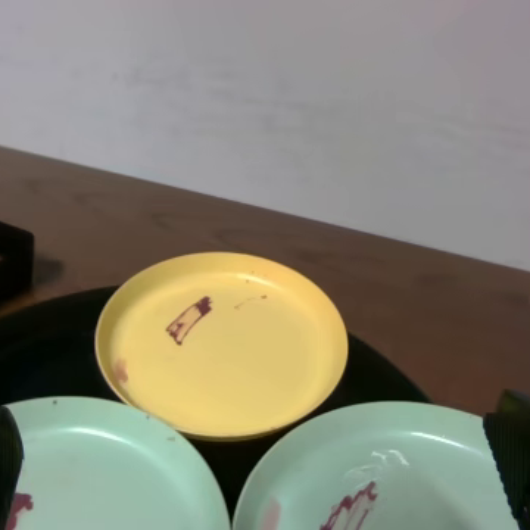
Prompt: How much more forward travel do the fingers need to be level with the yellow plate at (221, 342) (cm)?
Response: The yellow plate at (221, 342) is 23.8 centimeters ahead.

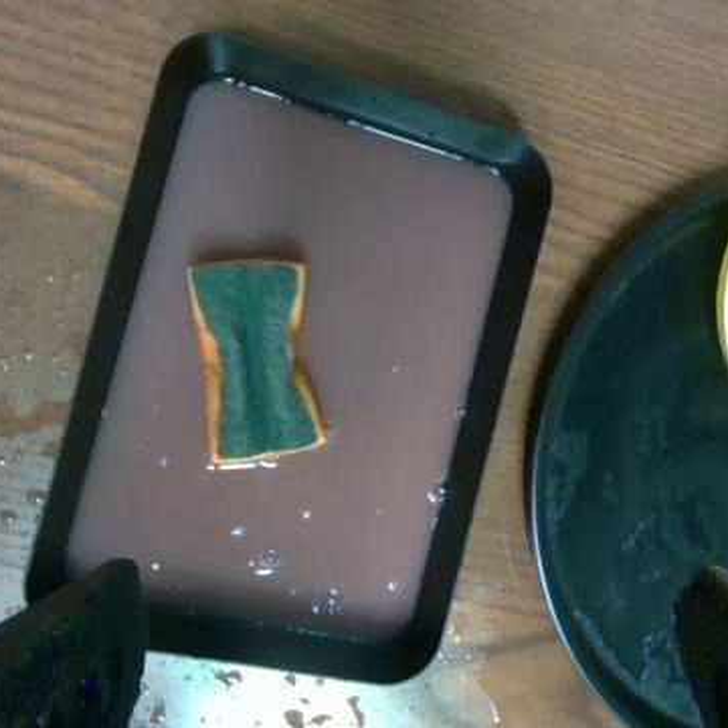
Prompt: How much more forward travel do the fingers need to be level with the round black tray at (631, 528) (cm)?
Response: The round black tray at (631, 528) is 22.7 centimeters ahead.

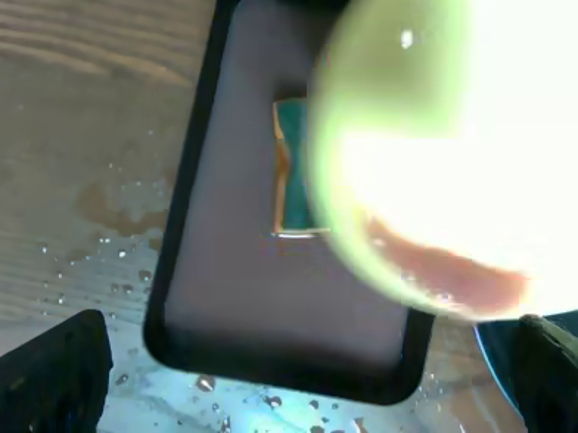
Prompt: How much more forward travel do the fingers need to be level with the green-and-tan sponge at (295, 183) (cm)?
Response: The green-and-tan sponge at (295, 183) is 21.7 centimeters ahead.

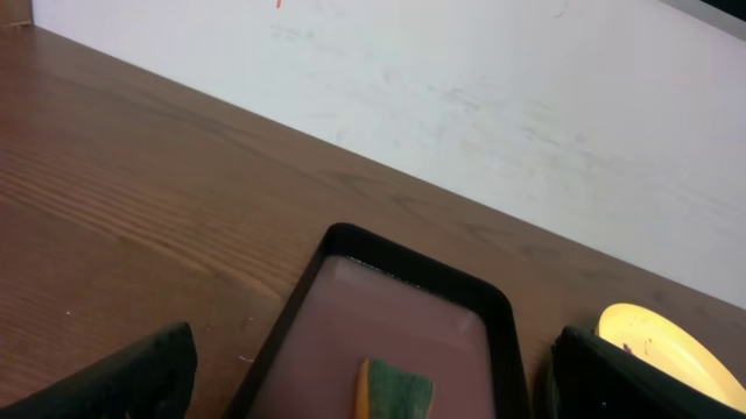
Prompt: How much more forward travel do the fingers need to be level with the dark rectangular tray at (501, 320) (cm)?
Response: The dark rectangular tray at (501, 320) is 20.3 centimeters ahead.

